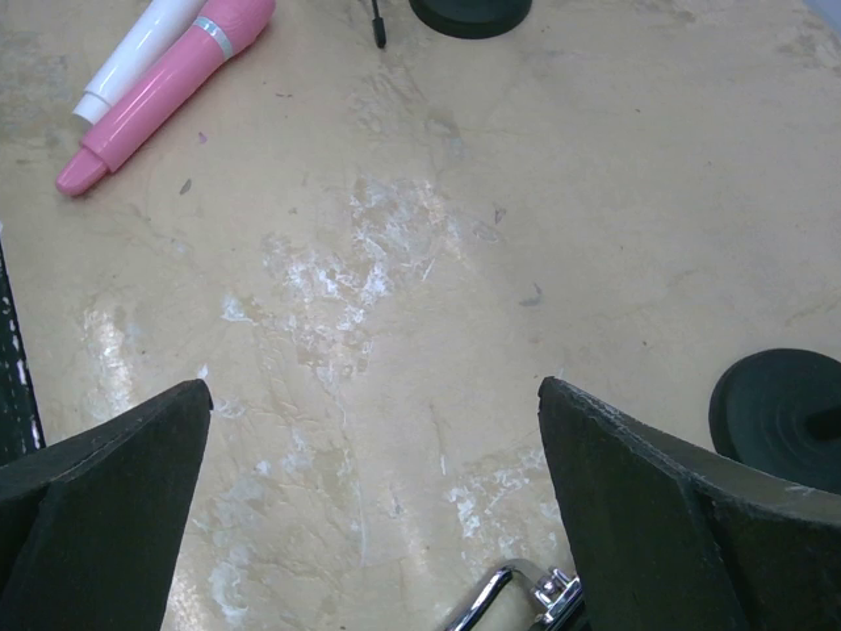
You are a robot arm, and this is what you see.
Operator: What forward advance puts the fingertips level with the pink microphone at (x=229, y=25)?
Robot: 40.0 cm
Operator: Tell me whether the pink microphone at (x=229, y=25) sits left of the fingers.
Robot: yes
